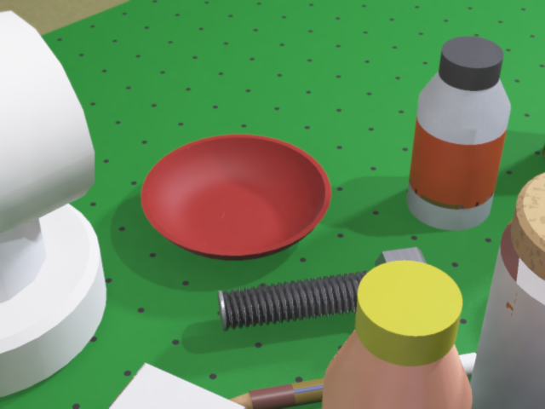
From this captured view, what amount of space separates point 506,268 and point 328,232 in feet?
0.617

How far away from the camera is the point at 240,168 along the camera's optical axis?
0.522 metres

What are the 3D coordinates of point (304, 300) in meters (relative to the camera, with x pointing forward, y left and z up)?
(0.427, -0.015, -0.045)

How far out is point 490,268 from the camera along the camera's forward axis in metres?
0.471

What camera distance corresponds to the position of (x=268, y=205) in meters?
0.503

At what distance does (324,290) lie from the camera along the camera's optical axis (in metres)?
0.427

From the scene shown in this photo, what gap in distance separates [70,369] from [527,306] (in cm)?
21.7

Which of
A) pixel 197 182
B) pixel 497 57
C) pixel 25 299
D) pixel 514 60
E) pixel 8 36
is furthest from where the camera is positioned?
pixel 514 60

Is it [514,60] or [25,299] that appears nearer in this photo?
[25,299]

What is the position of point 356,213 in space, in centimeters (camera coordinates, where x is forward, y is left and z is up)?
(50.4, -4.6, -0.5)

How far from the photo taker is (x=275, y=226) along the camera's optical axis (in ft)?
1.609

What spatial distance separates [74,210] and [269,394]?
138 mm

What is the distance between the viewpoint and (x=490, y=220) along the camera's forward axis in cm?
50.0

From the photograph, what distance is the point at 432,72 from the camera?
61.4cm

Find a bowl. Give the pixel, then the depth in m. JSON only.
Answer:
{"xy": [236, 196], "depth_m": 0.509}

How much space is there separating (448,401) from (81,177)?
190mm

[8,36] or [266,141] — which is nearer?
[8,36]

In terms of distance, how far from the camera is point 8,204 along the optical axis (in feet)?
1.207
